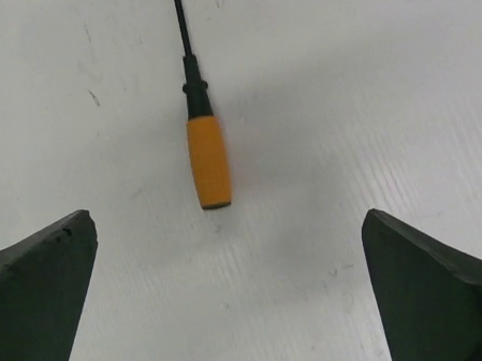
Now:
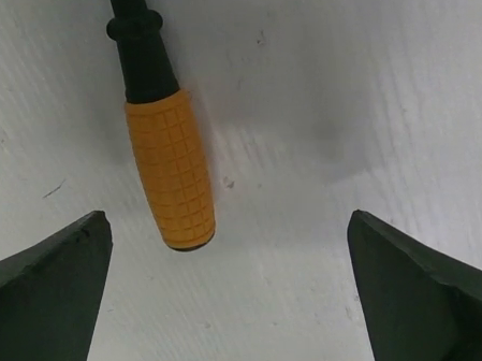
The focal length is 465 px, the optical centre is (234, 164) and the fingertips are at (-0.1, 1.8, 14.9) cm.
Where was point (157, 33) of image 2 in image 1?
[204, 90]
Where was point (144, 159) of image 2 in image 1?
[192, 152]
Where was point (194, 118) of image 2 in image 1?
[220, 134]
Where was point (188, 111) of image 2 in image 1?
[216, 127]
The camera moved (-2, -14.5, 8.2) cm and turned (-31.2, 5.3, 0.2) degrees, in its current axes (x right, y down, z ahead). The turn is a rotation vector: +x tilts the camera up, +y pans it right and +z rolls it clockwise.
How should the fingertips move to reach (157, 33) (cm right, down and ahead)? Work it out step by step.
Match in image 1: (204, 90)
Lens distortion: small
Without the rotation = (204, 90) rotated by (31.2, -5.3, -0.2) degrees = (143, -233)
Parallax in y = -233 - 33 = -266 px
Pixels from centre = -233 - 164 = -397 px
Depth = (focal length * move down - pixels from centre * move ahead) / parallax = (465 * (-14.5) - (-397) * 8.2) / (-266) = (-6742.5 - (-3255.4)) / (-266) = -3487.1 / (-266) = 13.1 cm
Right of the camera = (x - centre x) * depth / focal length = (157 - 234) * 13.1 / 465 = -2.2 cm
Down from the camera = (y - centre y) * depth / focal length = (33 - 164) * 13.1 / 465 = -3.7 cm
From the fingertips = (right, down, depth) - fingertips = (-2.2, -3.7, 13.1) - (-0.1, 1.8, 14.9) = (-2.1, -5.5, -1.8) cm
Between the fingers? no
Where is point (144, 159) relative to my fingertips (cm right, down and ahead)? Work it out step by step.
Match in image 1: (192, 152)
Lens distortion: small
Without the rotation = (192, 152) rotated by (31.2, -5.3, -0.2) degrees = (134, -137)
Parallax in y = -137 - 159 = -296 px
Pixels from centre = -137 - 164 = -301 px
Depth = (focal length * move down - pixels from centre * move ahead) / parallax = (465 * (-14.5) - (-301) * 8.2) / (-296) = (-6742.5 - (-2468.2)) / (-296) = -4274.3 / (-296) = 14.4 cm
Right of the camera = (x - centre x) * depth / focal length = (144 - 234) * 14.4 / 465 = -2.8 cm
Down from the camera = (y - centre y) * depth / focal length = (159 - 164) * 14.4 / 465 = -0.2 cm
From the fingertips = (right, down, depth) - fingertips = (-2.8, -0.2, 14.4) - (-0.1, 1.8, 14.9) = (-2.7, -2.0, -0.5) cm
Between the fingers? maybe
